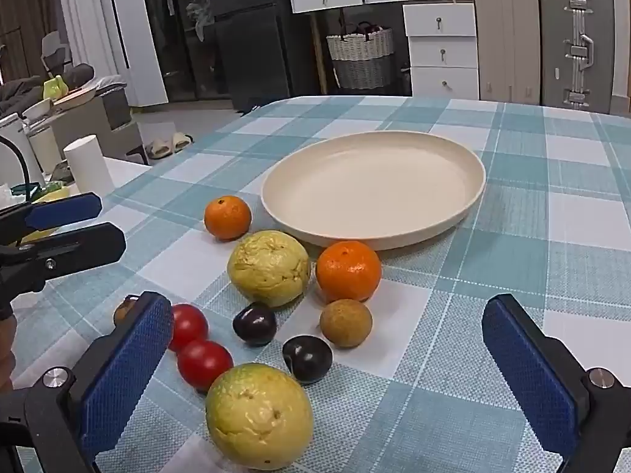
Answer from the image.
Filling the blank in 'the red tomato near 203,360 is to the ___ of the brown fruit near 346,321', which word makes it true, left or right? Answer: Left.
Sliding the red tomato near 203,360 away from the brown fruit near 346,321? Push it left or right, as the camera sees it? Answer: Left.
